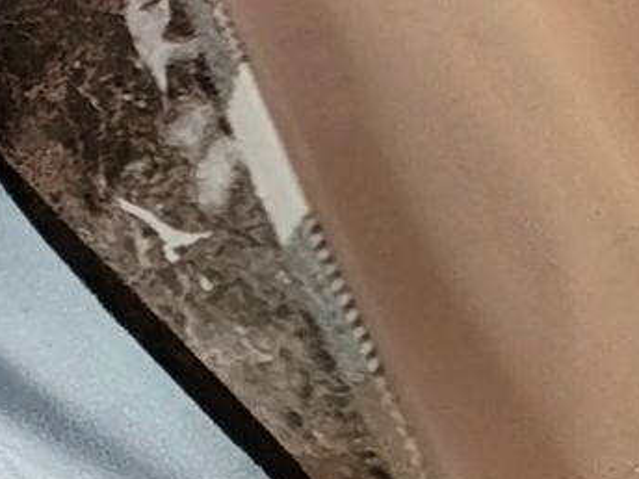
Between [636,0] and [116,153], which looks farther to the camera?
[116,153]

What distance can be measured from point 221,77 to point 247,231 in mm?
39

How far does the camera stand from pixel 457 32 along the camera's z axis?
0.302 ft

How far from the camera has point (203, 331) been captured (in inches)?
4.00

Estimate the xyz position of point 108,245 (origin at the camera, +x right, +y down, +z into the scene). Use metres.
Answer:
(-0.036, 0.001, 0.106)

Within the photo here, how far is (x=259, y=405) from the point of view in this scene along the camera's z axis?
0.099 metres

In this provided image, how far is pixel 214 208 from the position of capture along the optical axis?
0.103 meters

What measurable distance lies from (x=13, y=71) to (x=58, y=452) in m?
0.074

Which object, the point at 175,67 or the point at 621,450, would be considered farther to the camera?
the point at 175,67

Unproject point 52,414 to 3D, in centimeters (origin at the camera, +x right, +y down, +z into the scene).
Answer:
(-4.8, 3.1, 10.4)

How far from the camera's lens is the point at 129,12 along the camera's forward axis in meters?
0.110

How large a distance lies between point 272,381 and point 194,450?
1.8 cm

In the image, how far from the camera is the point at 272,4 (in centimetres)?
7.0

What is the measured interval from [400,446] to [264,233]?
0.052 metres

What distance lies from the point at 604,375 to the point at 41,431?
9.4 cm

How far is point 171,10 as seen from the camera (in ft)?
0.354

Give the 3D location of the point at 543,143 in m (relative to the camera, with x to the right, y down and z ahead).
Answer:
(0.033, -0.014, 0.089)

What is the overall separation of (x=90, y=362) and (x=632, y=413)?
87 mm

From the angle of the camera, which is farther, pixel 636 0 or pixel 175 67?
pixel 175 67

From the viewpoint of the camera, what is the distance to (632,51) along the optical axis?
0.266ft

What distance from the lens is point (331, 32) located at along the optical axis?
78 mm
